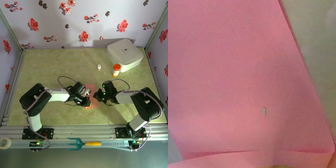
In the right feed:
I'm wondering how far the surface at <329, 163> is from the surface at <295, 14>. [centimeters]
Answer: Around 4.0 centimeters.
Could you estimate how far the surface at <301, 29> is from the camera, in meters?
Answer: Around 0.068 meters.
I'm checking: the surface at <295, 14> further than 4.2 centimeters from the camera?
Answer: Yes.
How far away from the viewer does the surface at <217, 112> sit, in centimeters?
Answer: Around 11.2 centimeters.
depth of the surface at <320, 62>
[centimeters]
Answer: Around 6.7 centimeters.
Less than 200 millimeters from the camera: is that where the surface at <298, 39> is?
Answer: Yes.
